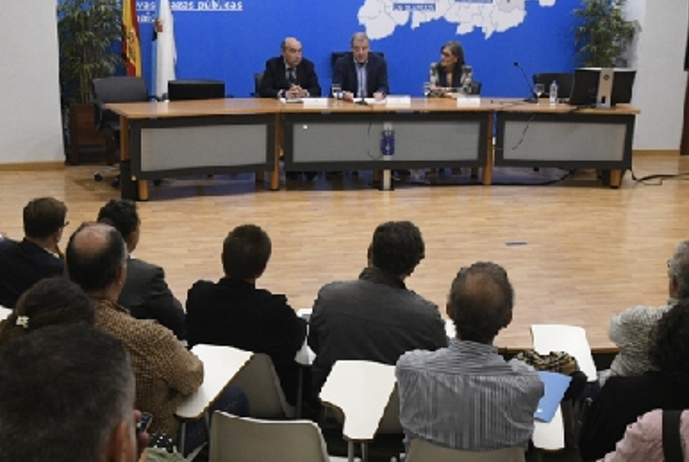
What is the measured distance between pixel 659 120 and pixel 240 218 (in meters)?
5.55

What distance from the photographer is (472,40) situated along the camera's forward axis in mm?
10399

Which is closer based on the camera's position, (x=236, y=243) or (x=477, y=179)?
(x=236, y=243)

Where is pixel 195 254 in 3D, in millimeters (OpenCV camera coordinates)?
(-1011, 158, 6369)

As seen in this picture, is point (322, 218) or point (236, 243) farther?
point (322, 218)

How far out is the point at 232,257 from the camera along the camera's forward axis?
3.37 metres

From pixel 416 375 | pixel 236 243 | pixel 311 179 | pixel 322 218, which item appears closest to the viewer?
pixel 416 375

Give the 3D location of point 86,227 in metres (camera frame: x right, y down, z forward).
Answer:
(-0.83, -0.01, 2.98)

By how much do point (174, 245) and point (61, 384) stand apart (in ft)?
17.7

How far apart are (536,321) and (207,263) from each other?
215 centimetres

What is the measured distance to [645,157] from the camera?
35.2 feet

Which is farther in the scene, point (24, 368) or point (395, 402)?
point (395, 402)

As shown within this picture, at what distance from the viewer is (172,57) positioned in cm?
935

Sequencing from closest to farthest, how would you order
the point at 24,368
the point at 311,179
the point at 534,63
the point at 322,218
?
the point at 24,368
the point at 322,218
the point at 311,179
the point at 534,63

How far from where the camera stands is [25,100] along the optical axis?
906 cm

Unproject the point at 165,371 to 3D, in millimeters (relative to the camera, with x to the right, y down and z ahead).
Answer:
(-510, 401, 2672)

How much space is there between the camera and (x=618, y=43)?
1055 centimetres

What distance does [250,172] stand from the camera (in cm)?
848

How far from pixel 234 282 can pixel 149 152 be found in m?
4.75

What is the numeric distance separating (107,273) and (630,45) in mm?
8838

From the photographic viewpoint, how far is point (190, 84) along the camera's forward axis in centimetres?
861

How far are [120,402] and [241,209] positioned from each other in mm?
6486

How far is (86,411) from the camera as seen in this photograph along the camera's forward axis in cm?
123
